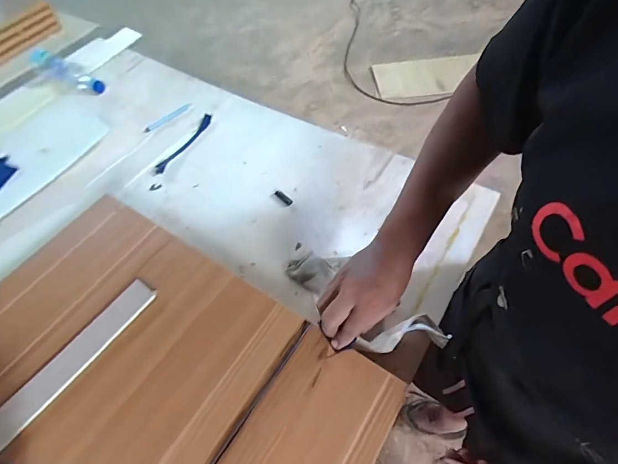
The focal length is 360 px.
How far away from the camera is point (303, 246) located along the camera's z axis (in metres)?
0.687

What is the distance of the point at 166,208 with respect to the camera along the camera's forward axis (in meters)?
0.795

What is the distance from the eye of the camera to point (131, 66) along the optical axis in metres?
1.092

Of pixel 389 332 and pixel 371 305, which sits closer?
pixel 371 305

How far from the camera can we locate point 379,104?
8.369ft

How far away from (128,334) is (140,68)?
905mm

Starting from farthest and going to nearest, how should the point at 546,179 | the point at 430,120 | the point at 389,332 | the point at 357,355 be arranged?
1. the point at 430,120
2. the point at 389,332
3. the point at 357,355
4. the point at 546,179

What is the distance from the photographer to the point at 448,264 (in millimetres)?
624

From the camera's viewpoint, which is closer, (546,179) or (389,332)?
(546,179)

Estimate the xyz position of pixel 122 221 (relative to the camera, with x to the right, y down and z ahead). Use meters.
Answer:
(-0.328, -0.019, 0.625)

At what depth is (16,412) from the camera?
1.501 feet

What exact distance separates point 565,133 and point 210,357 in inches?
18.27

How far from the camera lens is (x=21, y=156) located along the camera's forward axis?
91.0 cm

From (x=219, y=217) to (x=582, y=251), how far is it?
0.657 metres

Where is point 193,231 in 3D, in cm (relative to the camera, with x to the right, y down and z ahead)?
(-24.3, -0.1, 75.0)

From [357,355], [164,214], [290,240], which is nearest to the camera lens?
[357,355]

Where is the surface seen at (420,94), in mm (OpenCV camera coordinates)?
(793, -972, 2522)

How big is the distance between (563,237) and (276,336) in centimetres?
37.2

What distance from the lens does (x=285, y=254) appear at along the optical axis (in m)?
0.698

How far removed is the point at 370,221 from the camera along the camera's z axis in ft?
2.294

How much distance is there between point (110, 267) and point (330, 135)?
55.7cm

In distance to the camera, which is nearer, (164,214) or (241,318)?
(241,318)

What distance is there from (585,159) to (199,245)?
0.655 m
